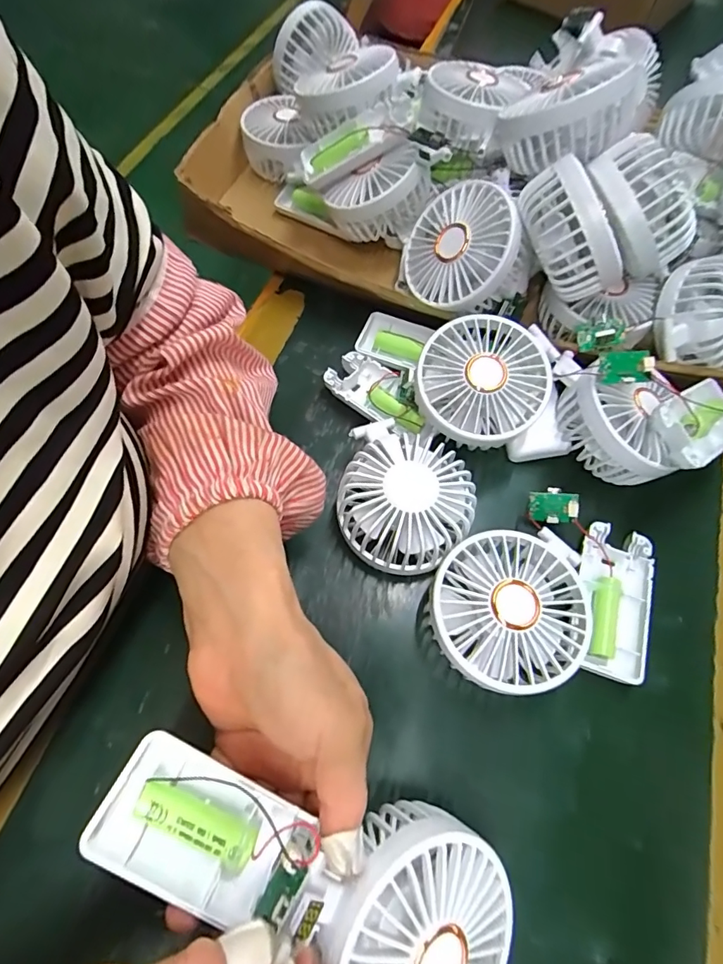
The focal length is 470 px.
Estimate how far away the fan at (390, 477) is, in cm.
32.3
